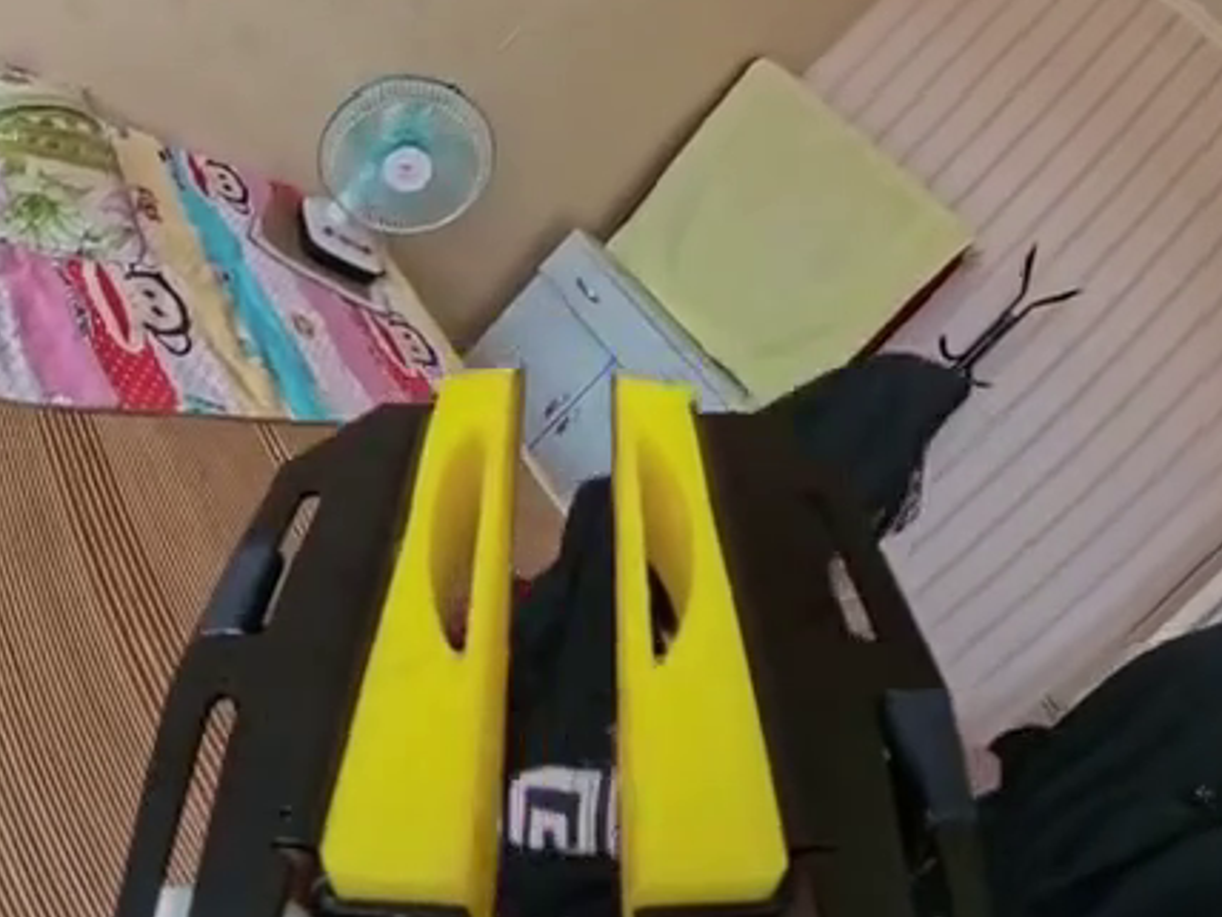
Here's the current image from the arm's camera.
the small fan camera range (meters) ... 1.6
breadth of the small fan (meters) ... 0.4
